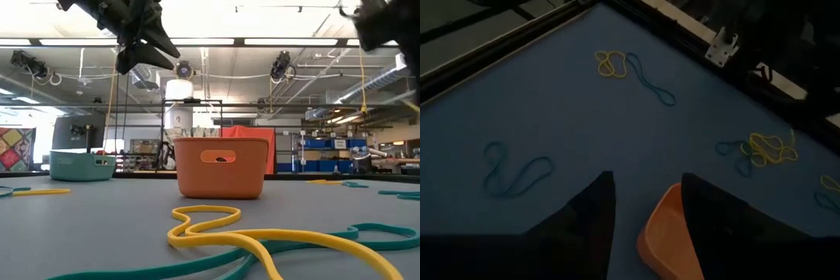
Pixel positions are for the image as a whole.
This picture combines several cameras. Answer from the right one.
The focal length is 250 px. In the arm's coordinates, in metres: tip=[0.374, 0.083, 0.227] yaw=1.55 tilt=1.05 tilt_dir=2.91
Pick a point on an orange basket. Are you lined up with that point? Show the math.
Orange basket: pixel (668, 233)
Where the gripper would land if it went straight down: (570, 277)
Error right in the image: about 0.121 m
Error up in the image: about 0.059 m
Image right, in the arm's axes = (cos(yaw), sin(yaw)) = (cos(1.55), sin(1.55)) = (0.021, 1.000)
Image up, in the arm's axes = (-sin(yaw), cos(yaw)) = (-1.000, 0.021)
Move = error right * image right + error up * image up = 0.121 * (0.021, 1.000) + 0.059 * (-1.000, 0.021) = (-0.056, 0.122) m
Target = tip + move = (0.374, 0.083) + (-0.056, 0.122) = (0.318, 0.205) m
Distance to move = sqrt((-0.056)^2 + 0.122^2) = 0.134 m
Lined up (within 0.02 m)? 0.134 >= 0.02, so no
